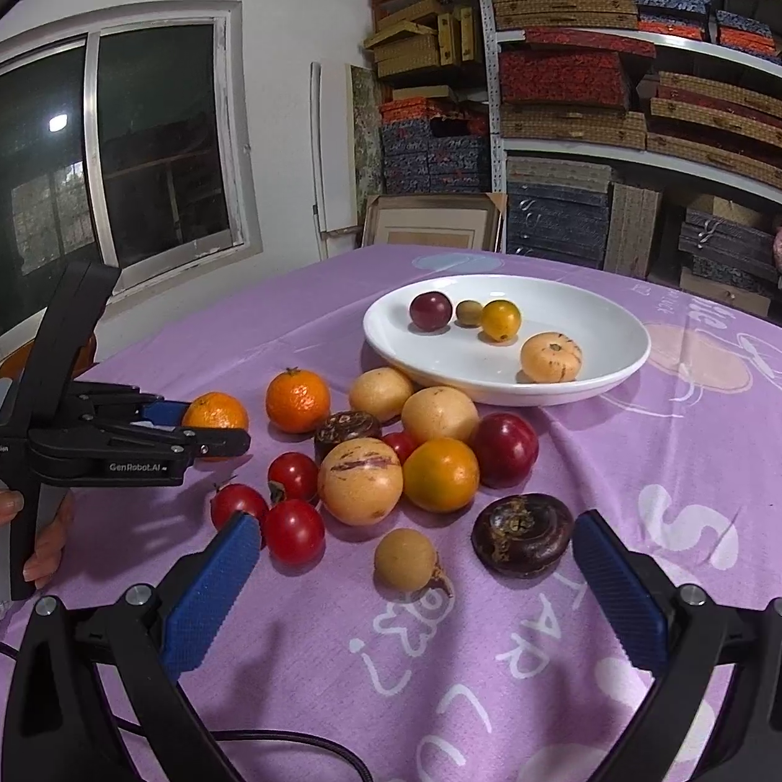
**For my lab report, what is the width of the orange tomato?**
3.8 centimetres

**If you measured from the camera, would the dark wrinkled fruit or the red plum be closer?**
the dark wrinkled fruit

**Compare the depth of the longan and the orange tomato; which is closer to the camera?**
the longan

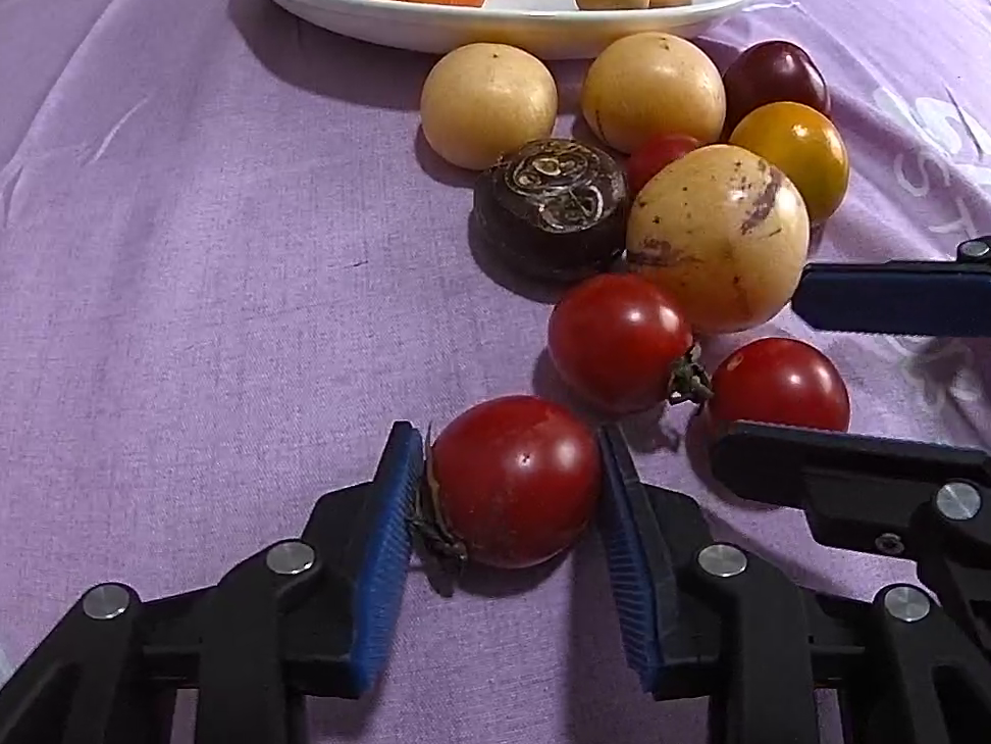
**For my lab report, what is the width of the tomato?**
3.0 centimetres

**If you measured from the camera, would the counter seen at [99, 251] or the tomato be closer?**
the tomato

